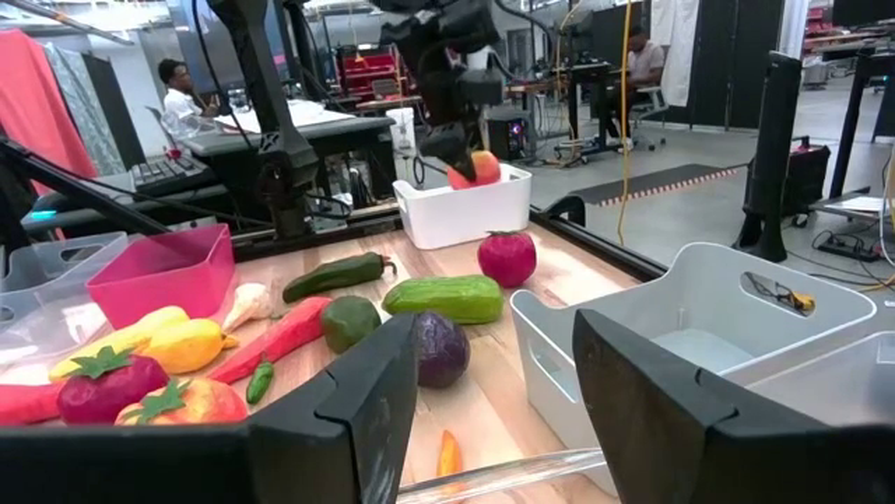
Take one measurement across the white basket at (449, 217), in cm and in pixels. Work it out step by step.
Actual span ≈ 19.1 cm
Edges: (402, 217), (529, 196)
Span in pixels = √((529 − 402)² + (217 − 196)²) = 129 px
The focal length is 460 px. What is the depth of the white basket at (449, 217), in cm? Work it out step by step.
Depth = focal length × actual span / span in pixels = 460 × 19.1 / 129 = 68.1 cm
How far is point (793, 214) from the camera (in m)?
2.931
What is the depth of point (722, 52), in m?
4.455
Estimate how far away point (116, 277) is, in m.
0.558
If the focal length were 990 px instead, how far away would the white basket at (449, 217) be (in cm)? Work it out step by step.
Depth = focal length × actual span / span in pixels = 990 × 19.1 / 129 = 146.6 cm
